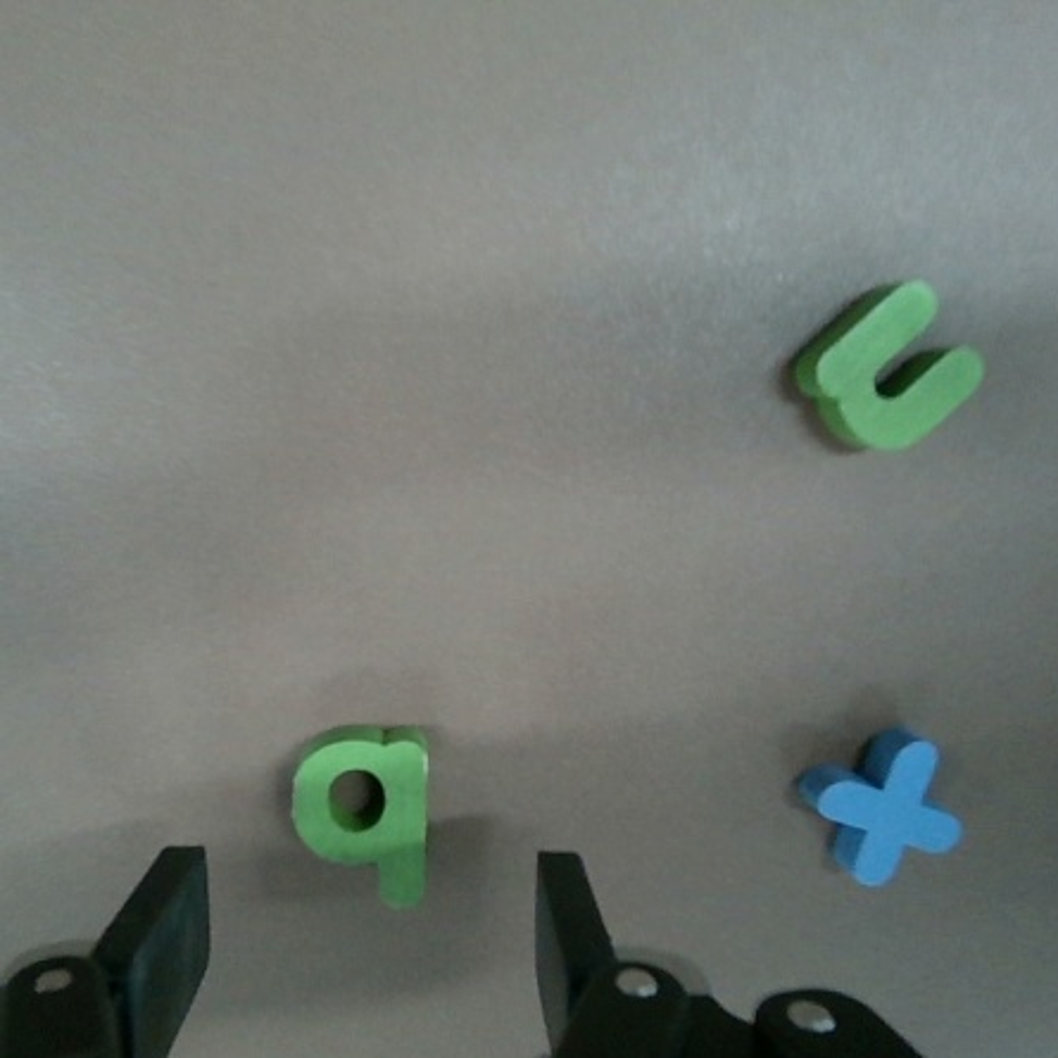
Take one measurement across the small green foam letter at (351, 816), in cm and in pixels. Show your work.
Physical size ≈ 2.4 cm
Edge pixels: (293, 816), (426, 816)
Size in the image = 426 - 293 = 133 px
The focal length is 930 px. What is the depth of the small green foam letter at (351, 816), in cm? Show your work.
Distance = focal length * physical size / size in the image = 930 * 2.4 / 133 = 16.8 cm
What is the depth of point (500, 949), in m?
0.179
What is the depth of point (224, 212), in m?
0.148
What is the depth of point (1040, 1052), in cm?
19.4
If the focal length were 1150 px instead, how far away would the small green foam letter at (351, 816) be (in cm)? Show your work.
Distance = focal length * physical size / size in the image = 1150 * 2.4 / 133 = 20.8 cm
